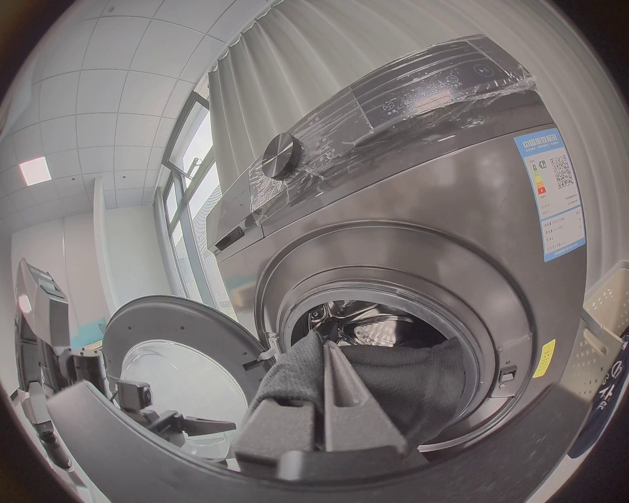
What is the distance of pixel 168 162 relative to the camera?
1.948 m

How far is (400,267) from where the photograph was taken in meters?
0.160

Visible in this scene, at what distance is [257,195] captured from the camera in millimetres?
227

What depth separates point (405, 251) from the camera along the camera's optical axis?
0.153m

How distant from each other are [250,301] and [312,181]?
25.7 centimetres

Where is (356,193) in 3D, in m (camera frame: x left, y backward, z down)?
(-0.040, -0.158, -0.056)

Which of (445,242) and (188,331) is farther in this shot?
(188,331)

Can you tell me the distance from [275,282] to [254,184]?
15.3cm

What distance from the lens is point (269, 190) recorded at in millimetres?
210

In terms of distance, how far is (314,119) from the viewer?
167 mm

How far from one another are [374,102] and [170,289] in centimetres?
403.6

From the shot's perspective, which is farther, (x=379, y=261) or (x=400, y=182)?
(x=379, y=261)

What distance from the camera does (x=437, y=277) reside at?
0.463ft

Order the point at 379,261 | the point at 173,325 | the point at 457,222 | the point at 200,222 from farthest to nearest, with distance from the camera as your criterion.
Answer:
1. the point at 200,222
2. the point at 173,325
3. the point at 379,261
4. the point at 457,222

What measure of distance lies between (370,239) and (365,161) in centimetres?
7.6

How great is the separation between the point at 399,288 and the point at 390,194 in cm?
9.4

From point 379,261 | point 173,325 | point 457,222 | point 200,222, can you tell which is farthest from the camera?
point 200,222

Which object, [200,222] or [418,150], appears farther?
[200,222]

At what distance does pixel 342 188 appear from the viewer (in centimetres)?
16.4

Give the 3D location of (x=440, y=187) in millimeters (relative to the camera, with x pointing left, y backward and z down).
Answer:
(-104, -117, -53)

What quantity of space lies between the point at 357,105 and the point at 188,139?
2946 millimetres

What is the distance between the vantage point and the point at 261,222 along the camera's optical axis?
23.8cm

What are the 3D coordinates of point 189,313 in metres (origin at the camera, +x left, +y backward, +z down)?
(0.229, -0.254, 0.113)
